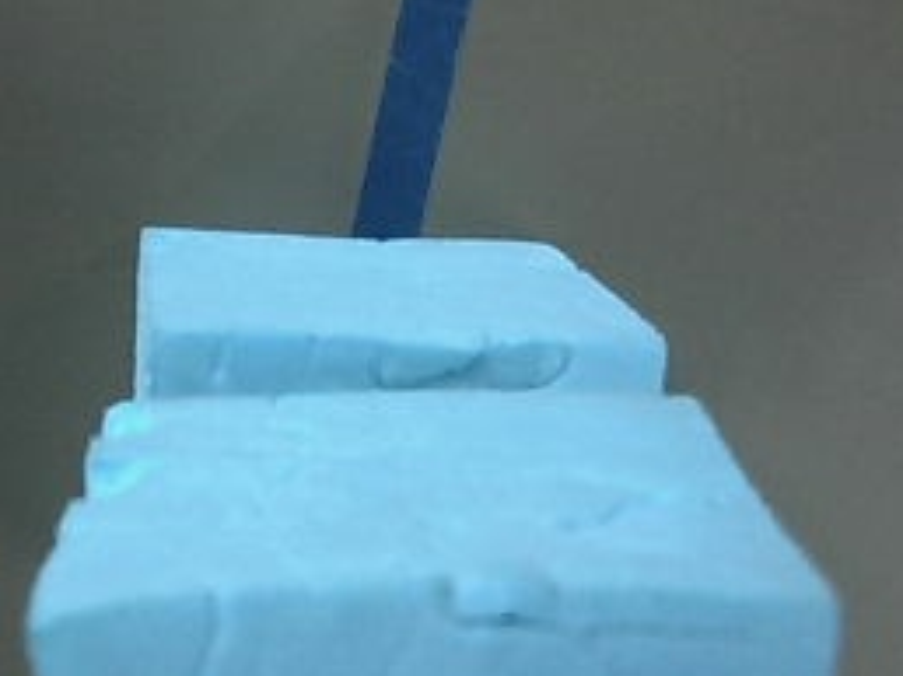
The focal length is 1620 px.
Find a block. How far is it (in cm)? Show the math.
Pixel: (243, 313)
Edge pixels: (138, 313), (635, 313)
Size in pixels = 635 - 138 = 497 px
Real size ≈ 6.1 cm
Distance = focal length · real size / size in pixels = 1620 · 6.1 / 497 = 19.9 cm
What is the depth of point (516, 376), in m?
0.18
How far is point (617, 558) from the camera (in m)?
0.12
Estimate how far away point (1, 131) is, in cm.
23.3
